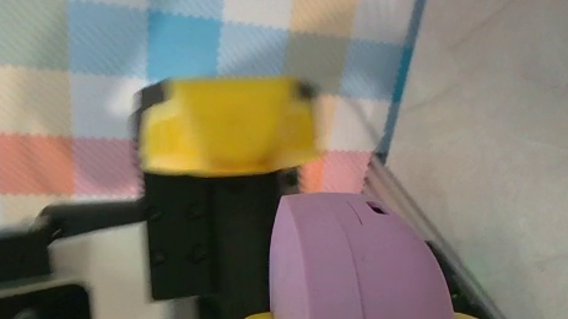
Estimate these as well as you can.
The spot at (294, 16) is 16cm above the floor.
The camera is 31cm above the floor.
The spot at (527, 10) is 0cm above the floor.
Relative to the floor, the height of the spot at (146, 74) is 33cm.
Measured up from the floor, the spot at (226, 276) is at 28cm.
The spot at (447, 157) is 0cm above the floor.
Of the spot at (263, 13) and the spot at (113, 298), the spot at (263, 13) is lower.
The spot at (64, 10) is 43cm above the floor.
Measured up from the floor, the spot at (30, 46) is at 46cm.
